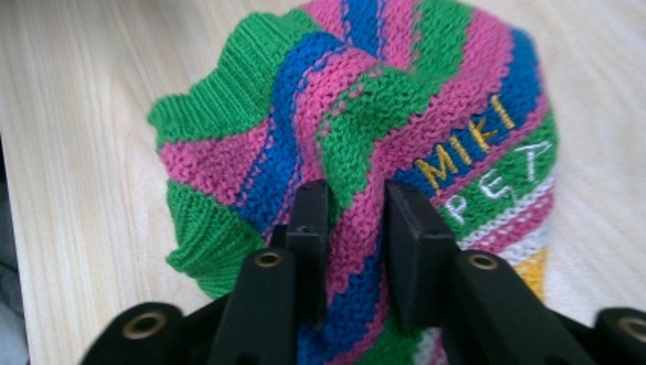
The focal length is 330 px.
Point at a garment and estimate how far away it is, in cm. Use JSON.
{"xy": [361, 93], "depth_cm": 8.2}
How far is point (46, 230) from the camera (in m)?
0.155
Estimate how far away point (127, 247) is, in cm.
14.5
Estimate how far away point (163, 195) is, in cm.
14.9
